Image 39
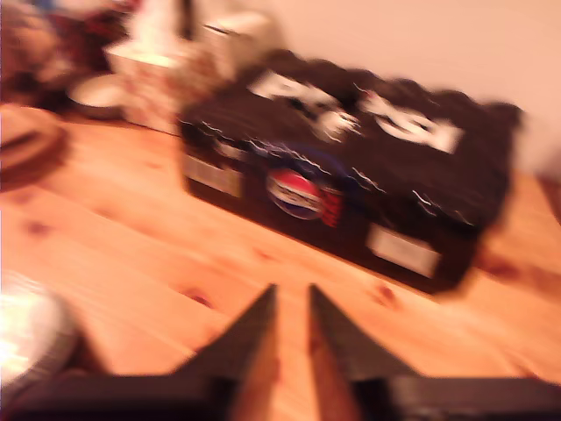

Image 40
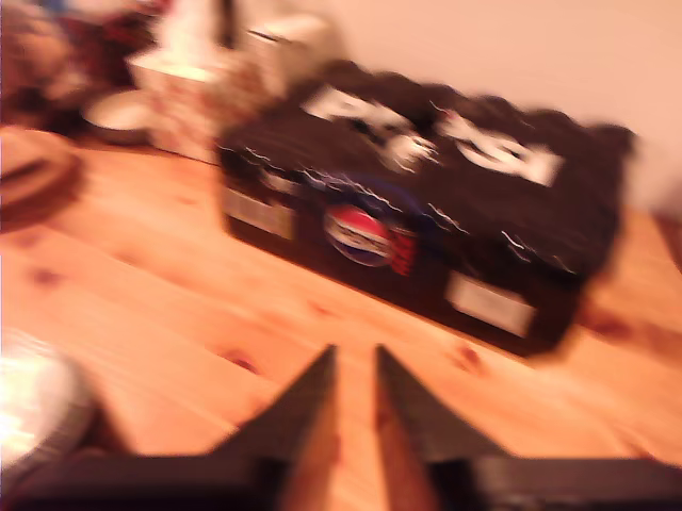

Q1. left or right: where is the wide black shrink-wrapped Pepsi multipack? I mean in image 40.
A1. right

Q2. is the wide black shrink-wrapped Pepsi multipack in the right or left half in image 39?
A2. right

